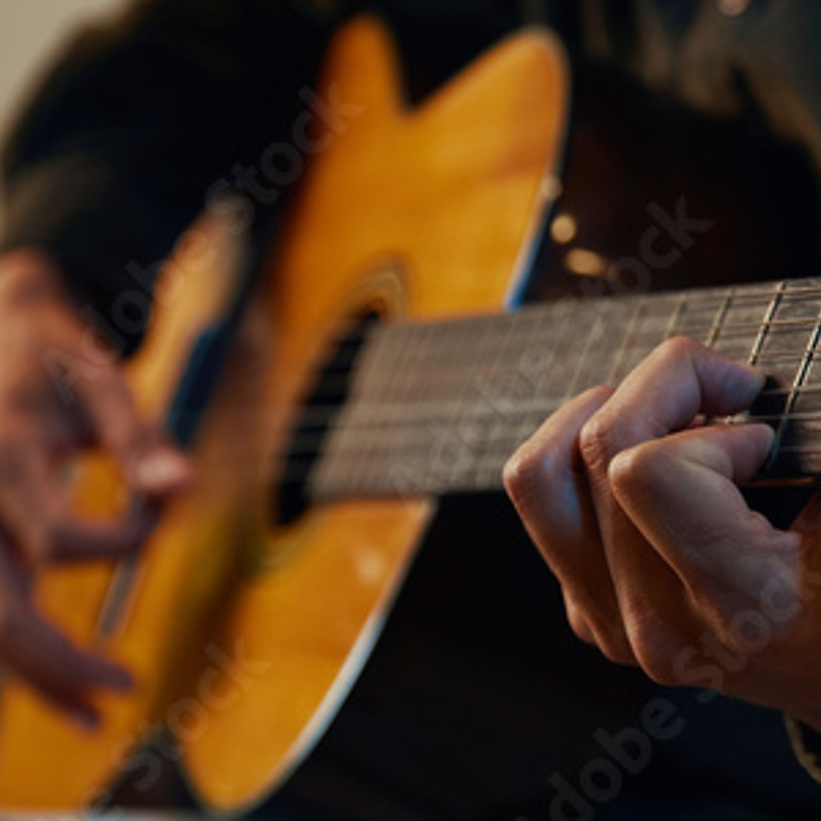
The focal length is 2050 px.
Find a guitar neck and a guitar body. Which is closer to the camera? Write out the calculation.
Guitar neck: at (589, 343), depth ≈ 62.2 cm
Guitar body: at (223, 543), depth ≈ 84.4 cm
Depths: 62.2 < 84.4
Answer: guitar neck
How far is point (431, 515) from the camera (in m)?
0.69
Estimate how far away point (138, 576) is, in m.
0.89
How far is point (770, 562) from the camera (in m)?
0.51
